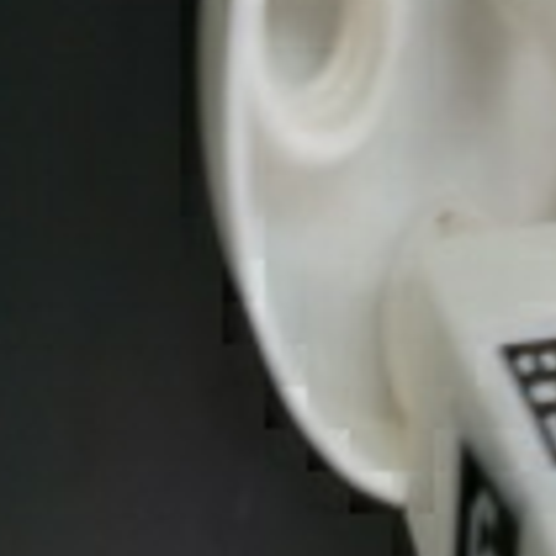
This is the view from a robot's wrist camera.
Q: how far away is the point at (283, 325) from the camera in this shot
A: Roughly 0.178m.
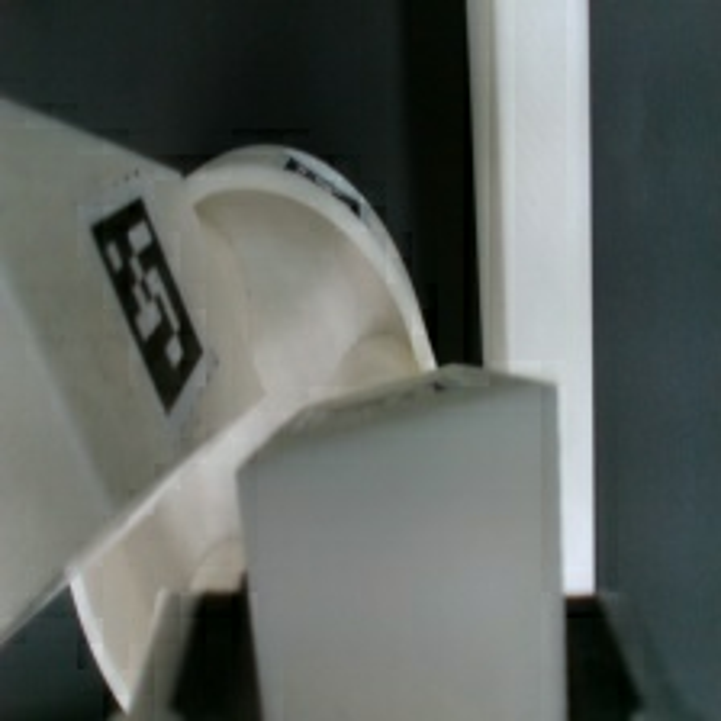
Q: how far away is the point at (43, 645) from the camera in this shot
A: Roughly 0.173m.
